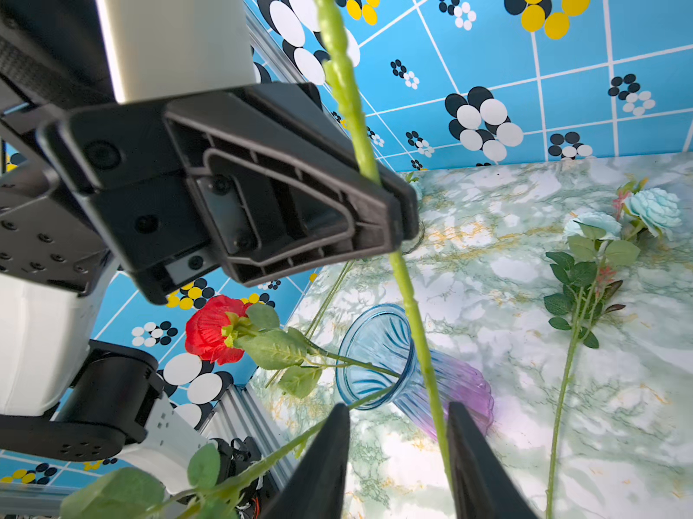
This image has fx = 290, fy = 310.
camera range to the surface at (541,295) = 41.0cm.
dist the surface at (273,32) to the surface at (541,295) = 81.1cm.
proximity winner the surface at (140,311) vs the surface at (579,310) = The surface at (579,310).
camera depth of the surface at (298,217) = 12.2cm.
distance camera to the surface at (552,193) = 48.7cm.
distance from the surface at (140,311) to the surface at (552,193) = 90.7cm.
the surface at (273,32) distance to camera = 73.4cm.
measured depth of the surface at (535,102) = 46.7cm.
